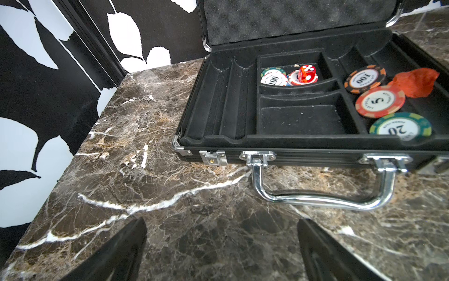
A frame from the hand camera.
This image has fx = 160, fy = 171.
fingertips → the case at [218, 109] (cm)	16.2
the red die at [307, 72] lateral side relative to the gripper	right
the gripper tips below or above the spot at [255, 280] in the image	above
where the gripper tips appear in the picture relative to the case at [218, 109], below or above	below
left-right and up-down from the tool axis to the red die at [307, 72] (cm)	right 12.1 / up 6.3
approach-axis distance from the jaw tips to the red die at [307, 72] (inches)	6.7
